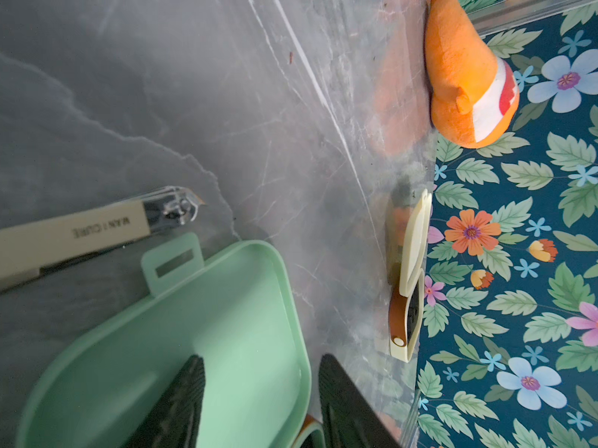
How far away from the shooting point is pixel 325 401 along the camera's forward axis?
8.6 cm

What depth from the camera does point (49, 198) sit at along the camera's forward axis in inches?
2.22

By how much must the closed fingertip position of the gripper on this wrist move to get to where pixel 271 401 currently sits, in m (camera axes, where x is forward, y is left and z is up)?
(0.045, 0.003, -0.042)

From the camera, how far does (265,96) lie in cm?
12.0

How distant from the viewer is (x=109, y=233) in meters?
0.067

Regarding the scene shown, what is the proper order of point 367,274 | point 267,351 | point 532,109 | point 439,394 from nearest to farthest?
point 267,351
point 367,274
point 532,109
point 439,394

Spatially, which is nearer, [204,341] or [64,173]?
[64,173]

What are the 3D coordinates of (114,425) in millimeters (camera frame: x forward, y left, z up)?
(73, 60, -61)

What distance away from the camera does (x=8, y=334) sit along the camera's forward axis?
52mm

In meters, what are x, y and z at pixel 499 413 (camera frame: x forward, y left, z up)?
(0.562, -0.397, -0.357)

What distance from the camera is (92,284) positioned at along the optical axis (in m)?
0.066

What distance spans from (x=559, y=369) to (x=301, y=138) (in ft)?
2.157

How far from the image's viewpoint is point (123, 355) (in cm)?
7.4

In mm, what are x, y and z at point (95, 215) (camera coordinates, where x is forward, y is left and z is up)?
(65, 59, 2)

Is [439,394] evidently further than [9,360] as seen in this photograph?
Yes

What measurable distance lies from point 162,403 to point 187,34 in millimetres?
112

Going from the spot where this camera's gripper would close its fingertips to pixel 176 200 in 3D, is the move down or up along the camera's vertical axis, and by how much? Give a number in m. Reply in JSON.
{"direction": "up", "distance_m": 0.059}

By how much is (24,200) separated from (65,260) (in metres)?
0.017

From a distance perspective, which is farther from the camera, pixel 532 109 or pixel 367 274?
pixel 532 109

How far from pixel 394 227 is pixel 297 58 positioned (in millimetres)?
244

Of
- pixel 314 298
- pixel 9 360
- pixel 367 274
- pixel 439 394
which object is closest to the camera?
pixel 9 360

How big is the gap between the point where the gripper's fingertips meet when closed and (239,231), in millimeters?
54

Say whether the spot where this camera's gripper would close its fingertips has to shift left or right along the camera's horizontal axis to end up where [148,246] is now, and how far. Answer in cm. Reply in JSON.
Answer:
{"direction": "left", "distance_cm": 3.8}

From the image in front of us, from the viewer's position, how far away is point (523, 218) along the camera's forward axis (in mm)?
532

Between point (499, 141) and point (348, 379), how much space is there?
623mm

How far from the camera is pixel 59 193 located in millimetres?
58

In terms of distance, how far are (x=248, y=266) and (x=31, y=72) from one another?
0.309ft
